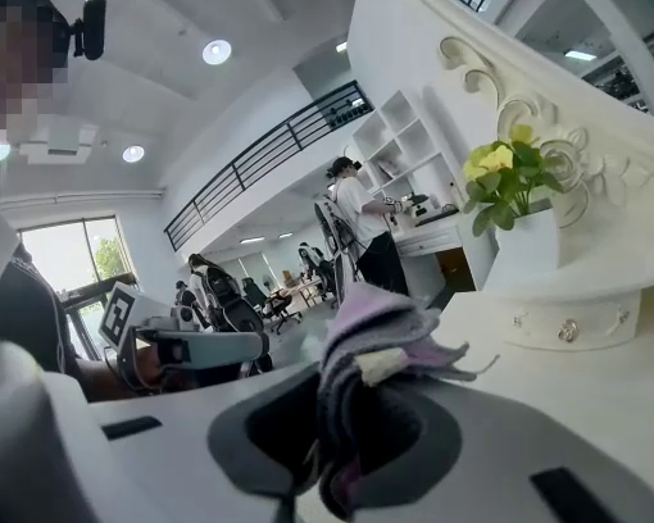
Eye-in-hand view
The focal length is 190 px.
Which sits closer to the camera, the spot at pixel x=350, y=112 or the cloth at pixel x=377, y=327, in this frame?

the cloth at pixel x=377, y=327

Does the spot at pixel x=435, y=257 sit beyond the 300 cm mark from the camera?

no

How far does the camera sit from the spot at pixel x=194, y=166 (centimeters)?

369.3 cm

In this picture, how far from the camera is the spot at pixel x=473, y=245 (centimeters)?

119.0 cm

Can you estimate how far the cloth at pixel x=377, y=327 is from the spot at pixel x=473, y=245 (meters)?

1.525 m

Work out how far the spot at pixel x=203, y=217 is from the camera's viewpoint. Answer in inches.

159.0 in

